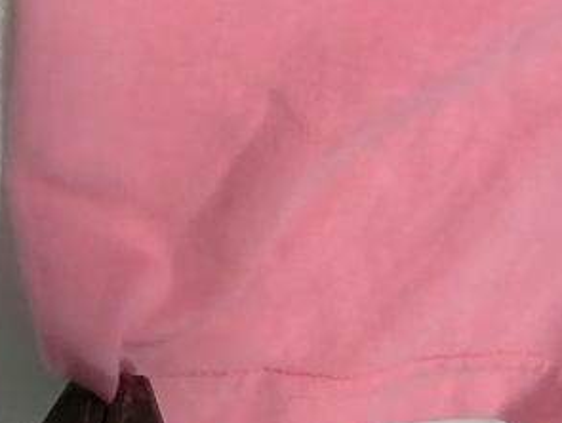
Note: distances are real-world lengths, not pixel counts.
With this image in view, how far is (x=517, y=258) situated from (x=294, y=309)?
5.2cm

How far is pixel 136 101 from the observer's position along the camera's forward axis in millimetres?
117

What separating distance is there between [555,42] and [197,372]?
9.0 centimetres

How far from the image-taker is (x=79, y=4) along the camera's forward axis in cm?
10.4

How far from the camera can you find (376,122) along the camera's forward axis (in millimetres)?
137

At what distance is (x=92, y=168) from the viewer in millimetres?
119

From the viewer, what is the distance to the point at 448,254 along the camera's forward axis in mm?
163

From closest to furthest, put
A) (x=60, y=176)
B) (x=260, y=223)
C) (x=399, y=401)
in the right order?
(x=60, y=176)
(x=260, y=223)
(x=399, y=401)

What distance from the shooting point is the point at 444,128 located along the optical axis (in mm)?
144

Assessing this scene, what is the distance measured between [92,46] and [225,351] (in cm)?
7.2

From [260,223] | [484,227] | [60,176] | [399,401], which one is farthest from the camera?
[399,401]

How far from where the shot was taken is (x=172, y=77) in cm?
11.7

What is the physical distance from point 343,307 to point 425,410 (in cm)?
4.9

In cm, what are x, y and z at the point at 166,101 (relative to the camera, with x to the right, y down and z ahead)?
(-1.8, -1.7, 11.9)

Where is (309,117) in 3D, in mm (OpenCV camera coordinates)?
(4, -15, 130)

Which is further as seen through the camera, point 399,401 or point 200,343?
point 399,401

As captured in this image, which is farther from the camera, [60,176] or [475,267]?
[475,267]

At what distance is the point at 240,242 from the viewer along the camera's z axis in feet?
0.452

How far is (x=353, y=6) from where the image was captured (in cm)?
12.3

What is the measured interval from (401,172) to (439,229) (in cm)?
1.9

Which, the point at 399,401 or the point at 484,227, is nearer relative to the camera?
the point at 484,227

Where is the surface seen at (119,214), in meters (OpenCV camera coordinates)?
(-0.027, 0.000, 0.126)
